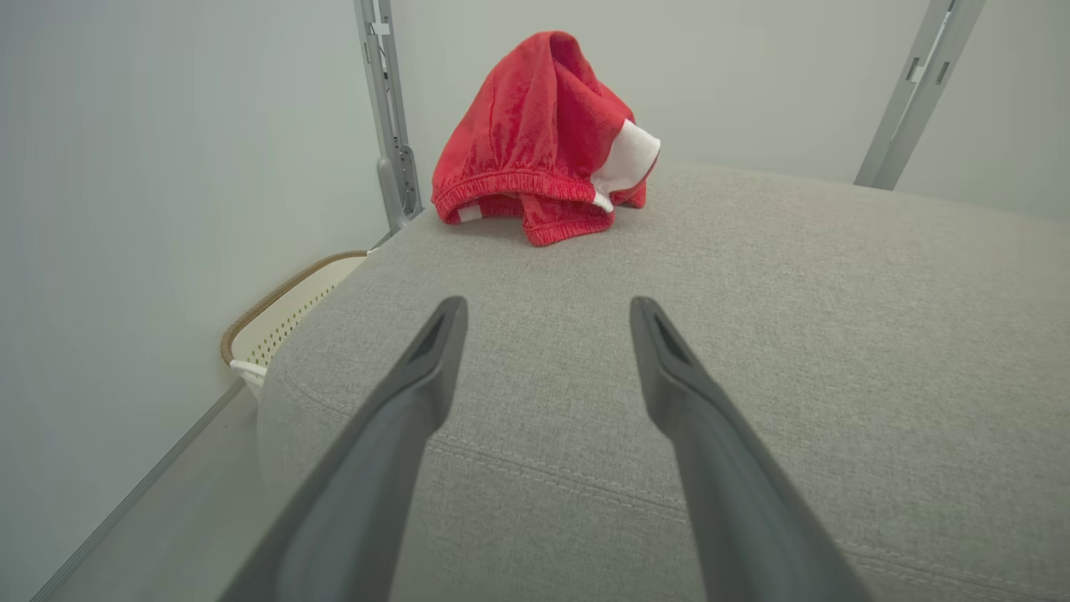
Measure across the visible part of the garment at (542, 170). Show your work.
True size ≈ 14.8 cm
Edges: (478, 92), (593, 231)
Size in the image = √((593 - 478)² + (231 - 92)²) = 180 px
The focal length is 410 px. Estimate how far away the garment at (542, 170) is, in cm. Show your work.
Depth = focal length × true size / size in the image = 410 × 14.8 / 180 = 33.7 cm
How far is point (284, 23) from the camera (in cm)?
57.1
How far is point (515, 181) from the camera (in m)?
0.318
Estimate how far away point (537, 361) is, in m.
0.253
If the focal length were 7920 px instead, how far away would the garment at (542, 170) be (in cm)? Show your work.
Depth = focal length × true size / size in the image = 7920 × 14.8 / 180 = 651.2 cm
